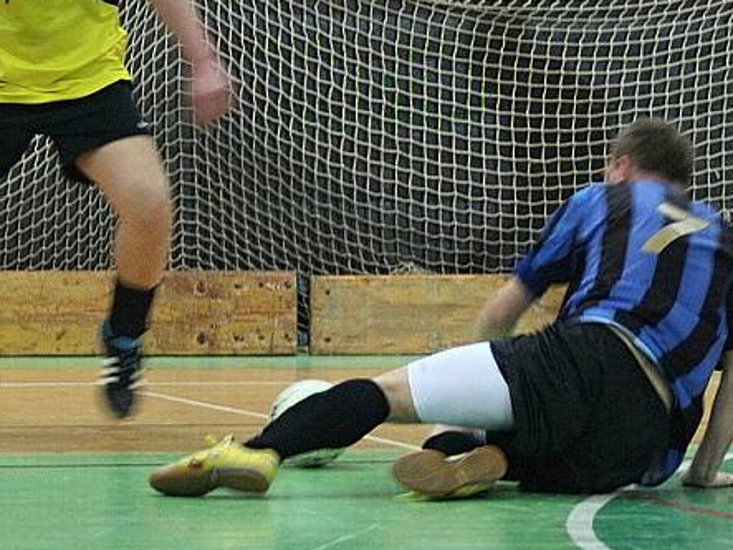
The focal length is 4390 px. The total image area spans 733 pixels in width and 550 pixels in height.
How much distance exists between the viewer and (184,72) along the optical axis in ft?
68.4

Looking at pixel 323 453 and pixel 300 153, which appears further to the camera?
pixel 300 153

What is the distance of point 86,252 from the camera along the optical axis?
69.4 ft

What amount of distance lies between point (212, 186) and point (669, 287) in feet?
40.7

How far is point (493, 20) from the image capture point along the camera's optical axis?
21.9m

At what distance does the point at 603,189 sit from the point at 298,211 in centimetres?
1241

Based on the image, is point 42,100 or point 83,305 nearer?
point 42,100

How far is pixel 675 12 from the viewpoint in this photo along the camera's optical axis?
22070mm

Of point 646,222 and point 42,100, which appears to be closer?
point 646,222

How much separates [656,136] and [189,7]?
123 inches

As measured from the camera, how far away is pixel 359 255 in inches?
852

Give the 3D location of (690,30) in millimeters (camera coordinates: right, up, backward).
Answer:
(1634, 1230, -22069)

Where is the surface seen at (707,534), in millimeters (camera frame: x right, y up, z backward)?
(592, -450, -7618)

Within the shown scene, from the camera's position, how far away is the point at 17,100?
1186 cm

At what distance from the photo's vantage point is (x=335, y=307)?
20.4 m

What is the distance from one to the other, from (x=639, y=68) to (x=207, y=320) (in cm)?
306

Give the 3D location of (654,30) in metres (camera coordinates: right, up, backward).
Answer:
(1.45, 1.23, -22.04)

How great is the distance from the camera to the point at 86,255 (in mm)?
21144

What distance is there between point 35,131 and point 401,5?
999cm

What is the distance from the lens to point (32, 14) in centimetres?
1177

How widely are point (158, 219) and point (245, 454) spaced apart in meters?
3.32

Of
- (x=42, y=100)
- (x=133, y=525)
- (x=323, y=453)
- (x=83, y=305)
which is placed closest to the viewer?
(x=133, y=525)

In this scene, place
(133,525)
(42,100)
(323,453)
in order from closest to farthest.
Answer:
(133,525)
(323,453)
(42,100)
